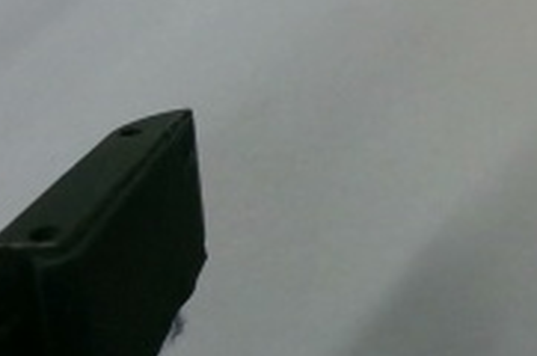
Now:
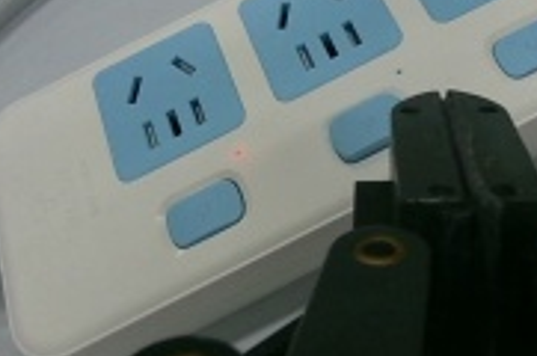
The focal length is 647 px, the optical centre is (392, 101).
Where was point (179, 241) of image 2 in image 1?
out of view
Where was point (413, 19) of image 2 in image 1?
out of view
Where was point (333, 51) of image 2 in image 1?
out of view
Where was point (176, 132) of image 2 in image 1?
out of view
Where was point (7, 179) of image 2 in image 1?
out of view
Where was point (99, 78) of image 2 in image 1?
out of view
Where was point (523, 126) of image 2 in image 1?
out of view
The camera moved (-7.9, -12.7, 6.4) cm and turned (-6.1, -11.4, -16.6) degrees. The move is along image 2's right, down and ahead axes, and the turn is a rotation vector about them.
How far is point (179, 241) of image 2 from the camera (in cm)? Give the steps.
Same point in image 1: out of view, so can't triangulate
Depth by eye ≈ 14.2 cm
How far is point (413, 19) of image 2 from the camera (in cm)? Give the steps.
Same point in image 1: out of view, so can't triangulate
Depth by eye ≈ 15.7 cm
